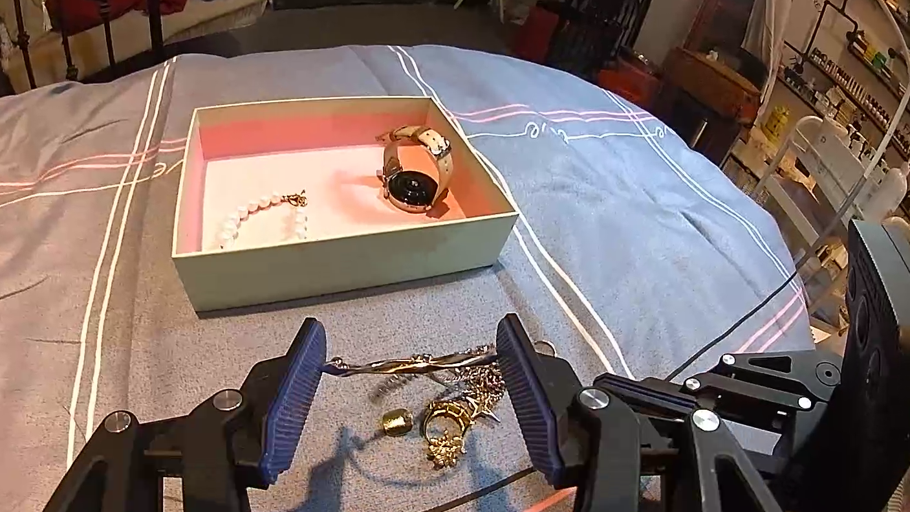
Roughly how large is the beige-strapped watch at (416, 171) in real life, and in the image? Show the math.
Actual size ≈ 6.4 cm
Edges: (413, 125), (420, 212)
Apparent size = √((420 - 413)² + (212 - 125)²) = 87 px
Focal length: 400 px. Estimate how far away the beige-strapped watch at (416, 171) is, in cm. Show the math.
Depth = focal length × actual size / apparent size = 400 × 6.4 / 87 = 29.4 cm
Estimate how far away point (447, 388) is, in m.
0.196
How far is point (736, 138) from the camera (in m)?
1.639
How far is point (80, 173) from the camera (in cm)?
26.9
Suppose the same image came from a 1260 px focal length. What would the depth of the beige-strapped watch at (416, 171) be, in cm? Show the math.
Depth = focal length × actual size / apparent size = 1260 × 6.4 / 87 = 92.7 cm
